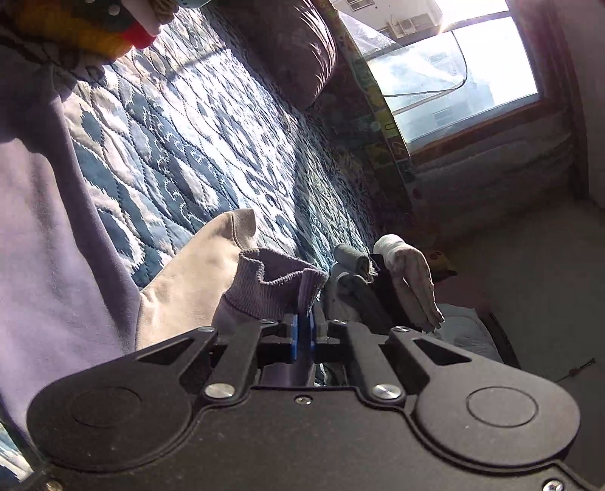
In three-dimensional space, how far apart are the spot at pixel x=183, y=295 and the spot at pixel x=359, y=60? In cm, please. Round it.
Roughly 161 cm.
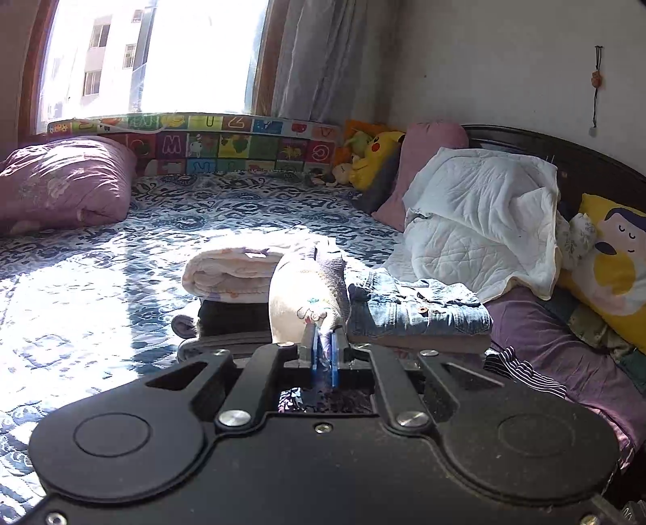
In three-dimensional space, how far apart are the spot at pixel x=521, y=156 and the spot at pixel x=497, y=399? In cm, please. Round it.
Roughly 98 cm.
